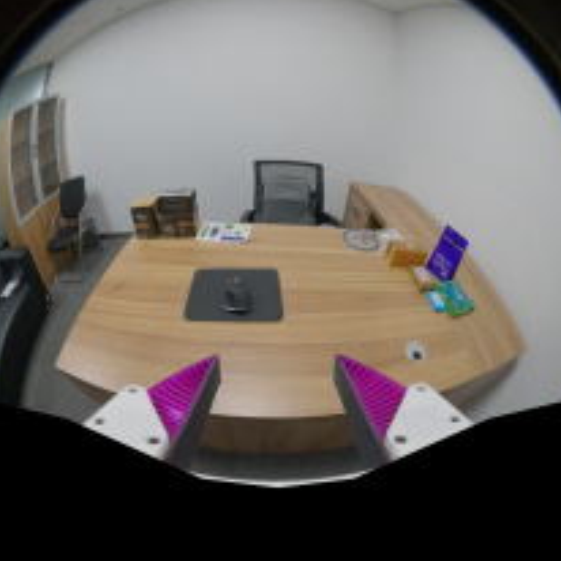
Find the real distance, not the image one, between the spot at 145,309 and the spot at 148,385. Report lengths in cm. Roughly is fine.
23 centimetres
Q: distance between the spot at 374,257 and the spot at 290,442? Report lengths in cm. Roughly is fine.
72 centimetres
distance camera the spot at 284,96
Report lengths in cm. Roughly is fine.
142 centimetres
What distance is the spot at 145,309 from the camera at? Report lengths in cm. Roughly is fine.
57 centimetres
For this image, determine the depth of the spot at 401,197. Report lengths in cm. Roughly is fine.
146 centimetres
Any idea how far the spot at 344,80 is from the spot at 284,96? Report lengths in cm. Roughly is fine.
51 centimetres
what is distance of the spot at 290,442 to the camera
Report lengths in cm. Roughly is fine.
63 centimetres
Which one is more distant from the lens: the spot at 374,257 or the spot at 148,385?
the spot at 374,257
